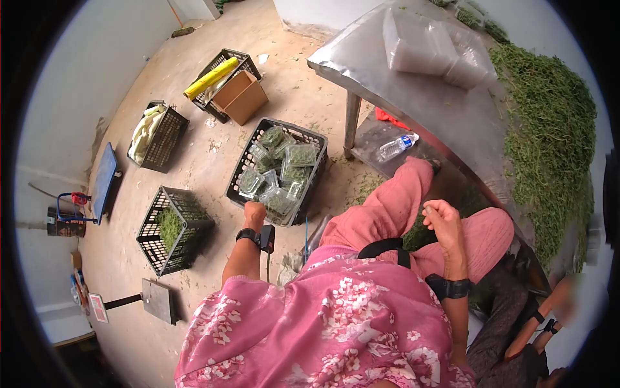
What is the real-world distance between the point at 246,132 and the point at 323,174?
0.598 meters

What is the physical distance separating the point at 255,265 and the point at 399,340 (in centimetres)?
32.0

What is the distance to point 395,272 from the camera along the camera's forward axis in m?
0.277

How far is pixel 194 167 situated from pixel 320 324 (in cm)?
141.2

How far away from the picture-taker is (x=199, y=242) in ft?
3.761

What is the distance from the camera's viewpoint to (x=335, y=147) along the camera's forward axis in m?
1.145

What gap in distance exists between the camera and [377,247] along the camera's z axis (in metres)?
0.384

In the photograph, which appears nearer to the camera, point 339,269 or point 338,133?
point 339,269

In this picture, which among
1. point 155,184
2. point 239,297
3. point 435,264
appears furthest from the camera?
point 155,184

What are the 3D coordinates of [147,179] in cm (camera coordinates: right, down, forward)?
(-150.7, -18.5, 127.6)

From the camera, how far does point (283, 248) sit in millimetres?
1117

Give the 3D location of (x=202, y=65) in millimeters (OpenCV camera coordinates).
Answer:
(-1045, -1224, 1277)

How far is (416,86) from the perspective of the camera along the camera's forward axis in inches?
12.39

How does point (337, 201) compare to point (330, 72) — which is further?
point (337, 201)

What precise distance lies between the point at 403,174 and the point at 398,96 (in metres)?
0.227

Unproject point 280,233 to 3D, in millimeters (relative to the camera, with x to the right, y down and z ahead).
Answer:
(-209, 190, 1114)

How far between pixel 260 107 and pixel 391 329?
1.353 metres

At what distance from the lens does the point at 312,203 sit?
1.110 metres

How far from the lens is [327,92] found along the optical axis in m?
1.160

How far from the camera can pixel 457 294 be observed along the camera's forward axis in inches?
10.62

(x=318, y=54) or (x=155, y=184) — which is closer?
(x=318, y=54)

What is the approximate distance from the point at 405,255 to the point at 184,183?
1.442 meters

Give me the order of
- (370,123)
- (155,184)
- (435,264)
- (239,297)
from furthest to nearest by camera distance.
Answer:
(155,184) > (370,123) > (435,264) > (239,297)
